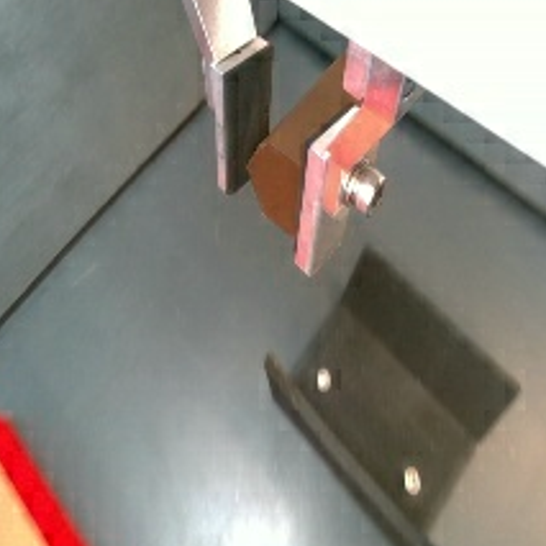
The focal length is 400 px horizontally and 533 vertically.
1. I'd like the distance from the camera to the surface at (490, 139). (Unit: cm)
around 33.7 centimeters
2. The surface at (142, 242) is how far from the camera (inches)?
around 14.0 inches
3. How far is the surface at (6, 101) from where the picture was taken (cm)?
around 31.8 centimeters
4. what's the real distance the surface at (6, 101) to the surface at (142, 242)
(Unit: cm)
around 13.7 centimeters
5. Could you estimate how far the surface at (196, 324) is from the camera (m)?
around 0.325 meters
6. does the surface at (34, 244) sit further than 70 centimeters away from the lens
no
